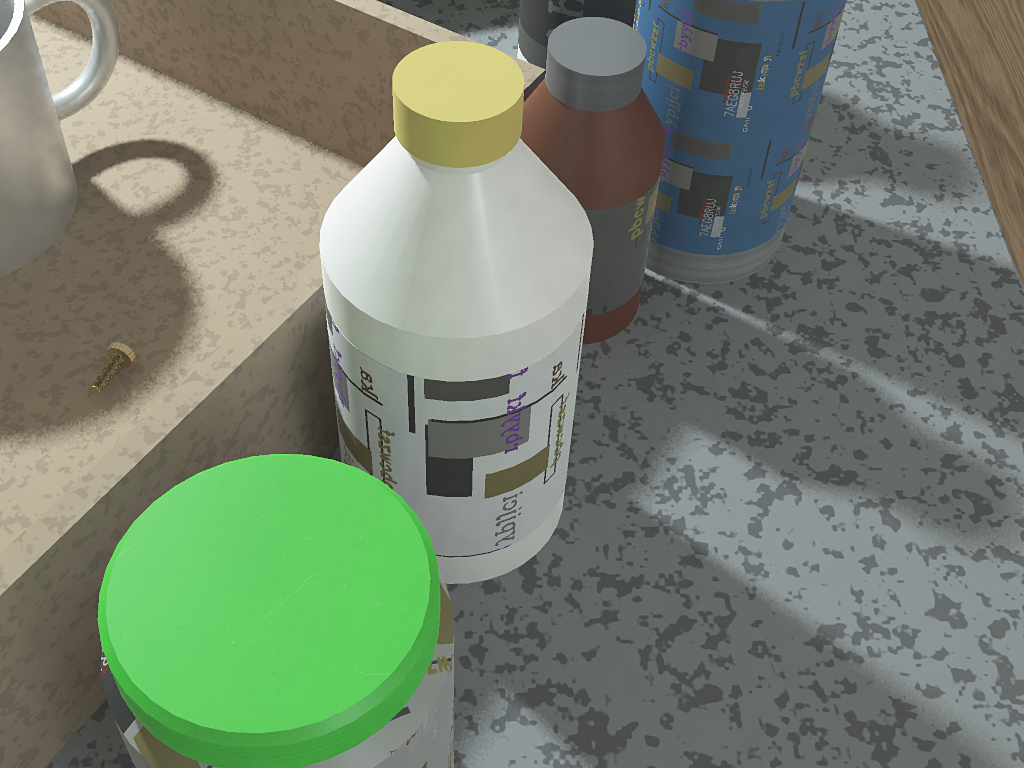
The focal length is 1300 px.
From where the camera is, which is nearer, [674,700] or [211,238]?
[674,700]

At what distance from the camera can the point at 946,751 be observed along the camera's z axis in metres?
0.36

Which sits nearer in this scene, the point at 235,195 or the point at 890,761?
the point at 890,761

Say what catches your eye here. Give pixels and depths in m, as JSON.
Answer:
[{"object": "jar", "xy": [279, 624], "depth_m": 0.259}, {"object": "bolt", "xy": [117, 360], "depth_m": 0.434}]

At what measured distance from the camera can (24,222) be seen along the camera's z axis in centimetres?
45.9

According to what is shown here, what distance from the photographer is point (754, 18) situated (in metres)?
0.39

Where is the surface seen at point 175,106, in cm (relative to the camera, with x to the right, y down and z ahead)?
(-13.8, -11.4, 53.1)

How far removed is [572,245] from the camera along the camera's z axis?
321 millimetres

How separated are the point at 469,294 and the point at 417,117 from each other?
44 millimetres

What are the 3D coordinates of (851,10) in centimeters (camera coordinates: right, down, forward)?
(15.7, -17.3, 59.9)

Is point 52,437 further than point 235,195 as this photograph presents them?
No

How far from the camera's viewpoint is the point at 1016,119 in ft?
5.86

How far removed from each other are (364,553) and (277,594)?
2.0 cm

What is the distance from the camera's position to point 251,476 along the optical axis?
0.28m

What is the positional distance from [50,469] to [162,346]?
0.06 m

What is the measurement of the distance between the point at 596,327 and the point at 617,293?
1.6 centimetres

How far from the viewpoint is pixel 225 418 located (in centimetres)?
35.5

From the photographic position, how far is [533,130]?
0.41 meters
